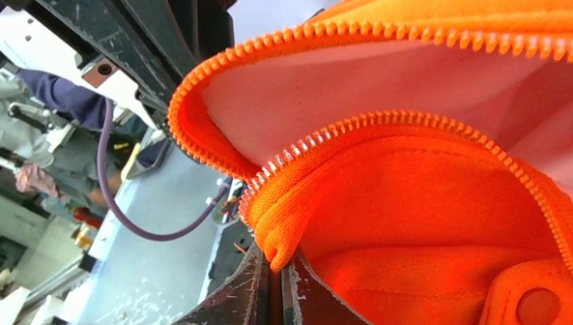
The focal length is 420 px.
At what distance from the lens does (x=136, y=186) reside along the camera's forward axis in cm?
83.0

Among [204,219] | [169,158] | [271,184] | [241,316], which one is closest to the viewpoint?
[241,316]

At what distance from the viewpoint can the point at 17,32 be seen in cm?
42.2

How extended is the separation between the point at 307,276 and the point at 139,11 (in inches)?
3.77

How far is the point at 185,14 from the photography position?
159mm

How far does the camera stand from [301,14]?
2.191 ft

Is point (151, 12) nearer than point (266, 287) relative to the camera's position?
No

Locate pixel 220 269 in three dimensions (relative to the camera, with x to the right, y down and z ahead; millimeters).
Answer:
(-66, 107, 414)

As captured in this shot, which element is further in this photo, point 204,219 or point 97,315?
point 97,315

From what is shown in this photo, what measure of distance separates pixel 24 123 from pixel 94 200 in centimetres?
85.1

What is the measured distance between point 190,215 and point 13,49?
0.269 m

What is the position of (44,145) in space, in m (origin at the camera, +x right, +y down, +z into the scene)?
(-1.590, -0.109, 2.756)

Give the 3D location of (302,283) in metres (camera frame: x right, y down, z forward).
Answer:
(0.004, 0.029, 0.099)

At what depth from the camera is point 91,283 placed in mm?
688

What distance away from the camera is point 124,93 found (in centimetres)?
39.0

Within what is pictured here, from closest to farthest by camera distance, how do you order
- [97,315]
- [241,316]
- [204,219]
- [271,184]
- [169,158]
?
[241,316] < [271,184] < [204,219] < [97,315] < [169,158]

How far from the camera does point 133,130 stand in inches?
61.79

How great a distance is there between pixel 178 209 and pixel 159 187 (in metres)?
0.143

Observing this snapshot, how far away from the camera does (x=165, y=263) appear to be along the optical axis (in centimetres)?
52.2

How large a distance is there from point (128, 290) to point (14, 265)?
5299 mm

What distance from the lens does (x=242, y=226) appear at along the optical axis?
1.424ft

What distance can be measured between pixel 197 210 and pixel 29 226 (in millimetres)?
5248
